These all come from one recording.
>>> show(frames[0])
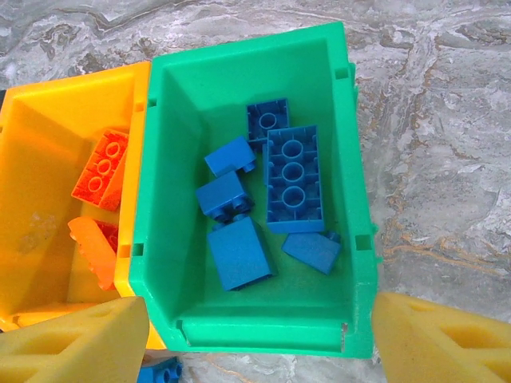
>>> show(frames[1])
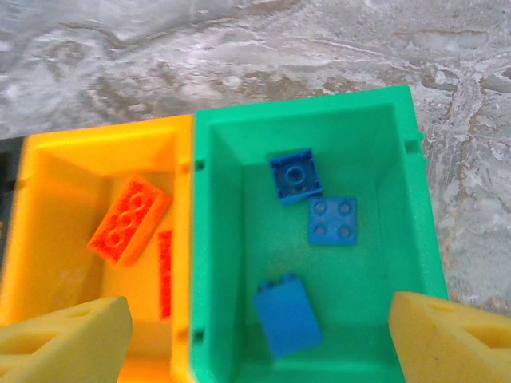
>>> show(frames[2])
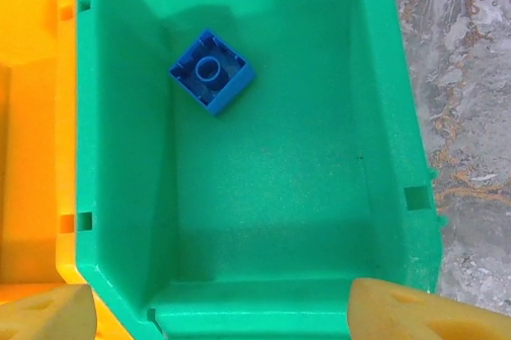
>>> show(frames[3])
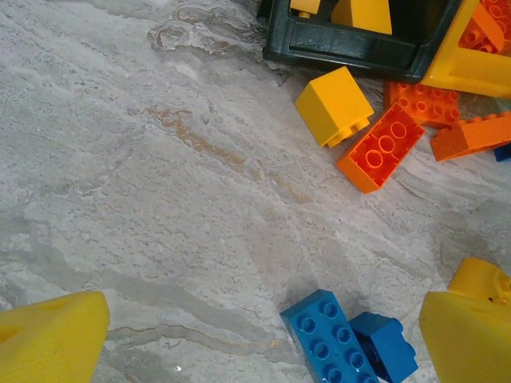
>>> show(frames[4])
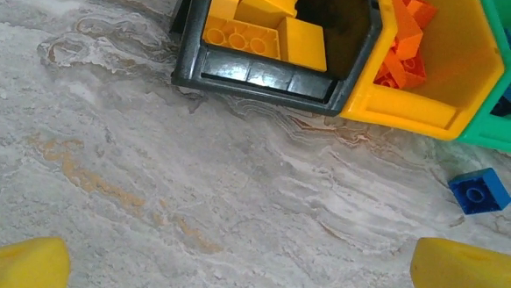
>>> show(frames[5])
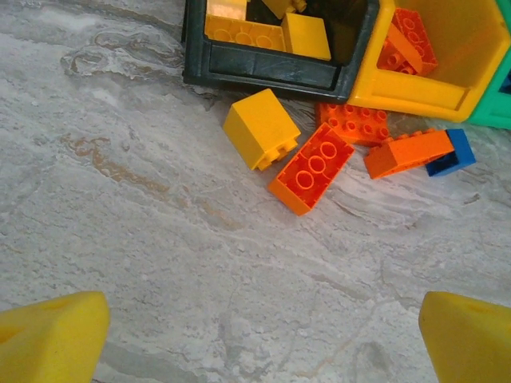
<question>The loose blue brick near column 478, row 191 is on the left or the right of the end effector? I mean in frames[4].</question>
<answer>right</answer>
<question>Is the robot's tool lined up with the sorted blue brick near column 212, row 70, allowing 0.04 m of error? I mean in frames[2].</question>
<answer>yep</answer>
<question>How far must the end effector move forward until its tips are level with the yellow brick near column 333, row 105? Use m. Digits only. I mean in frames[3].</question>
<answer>0.141</answer>
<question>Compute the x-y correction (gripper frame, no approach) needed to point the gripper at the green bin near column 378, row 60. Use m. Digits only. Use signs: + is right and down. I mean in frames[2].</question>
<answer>(0.051, -0.045)</answer>
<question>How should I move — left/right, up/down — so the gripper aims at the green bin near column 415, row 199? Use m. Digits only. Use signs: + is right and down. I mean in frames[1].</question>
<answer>(0.075, -0.005)</answer>
